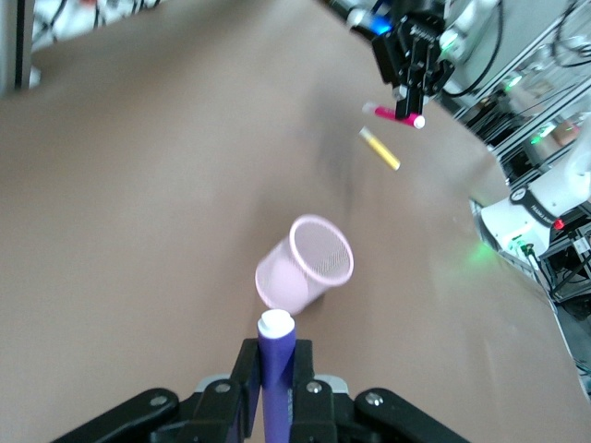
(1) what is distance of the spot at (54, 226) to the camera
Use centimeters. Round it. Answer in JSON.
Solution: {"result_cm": 37}
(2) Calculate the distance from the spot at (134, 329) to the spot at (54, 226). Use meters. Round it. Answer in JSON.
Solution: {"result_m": 0.14}
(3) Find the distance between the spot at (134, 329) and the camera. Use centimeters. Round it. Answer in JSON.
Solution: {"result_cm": 35}
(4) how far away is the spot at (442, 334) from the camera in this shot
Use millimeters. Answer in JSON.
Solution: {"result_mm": 617}
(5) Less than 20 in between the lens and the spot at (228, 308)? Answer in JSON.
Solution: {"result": true}
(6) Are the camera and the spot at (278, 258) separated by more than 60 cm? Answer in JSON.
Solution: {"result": false}
